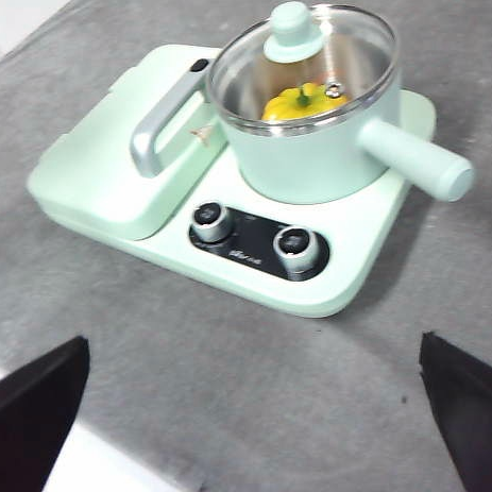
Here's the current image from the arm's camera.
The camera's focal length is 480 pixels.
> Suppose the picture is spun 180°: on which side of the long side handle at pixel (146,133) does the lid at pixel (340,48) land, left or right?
Left.
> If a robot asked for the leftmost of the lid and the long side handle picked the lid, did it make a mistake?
Yes.
